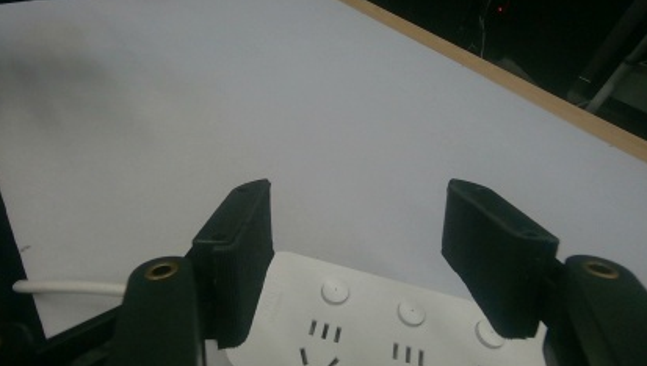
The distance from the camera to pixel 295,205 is 26.0cm.
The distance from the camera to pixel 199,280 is 6.8cm.
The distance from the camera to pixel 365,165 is 30.4cm.
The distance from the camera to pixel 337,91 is 38.7cm.
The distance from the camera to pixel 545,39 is 166.3cm.
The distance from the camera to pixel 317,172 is 28.9cm.
